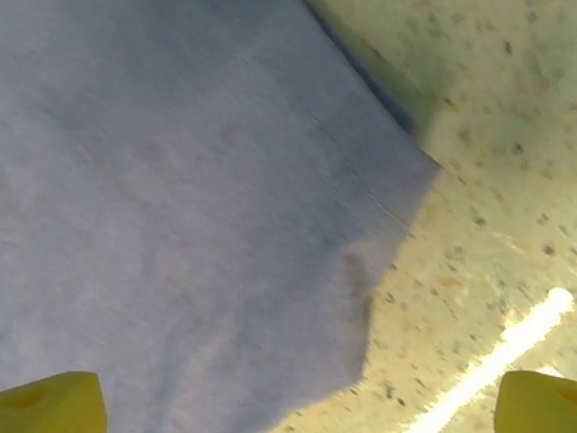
Find the depth of the surface at x=447, y=101. Report lengths in centimeters. Roughly is fine. Just the number.

13

Is the surface at x=198, y=251 less than 33 cm from the camera?

yes

How do the surface at x=467, y=77 and the surface at x=245, y=250 compare, which is closer to the camera?

surface at x=467, y=77

I want to know how far the surface at x=147, y=255 is from the surface at x=245, y=250. Report lengths in centimeters. Roughly is fine. Just the number.

3

The surface at x=497, y=115 or the surface at x=147, y=255, which one's closer?

surface at x=497, y=115

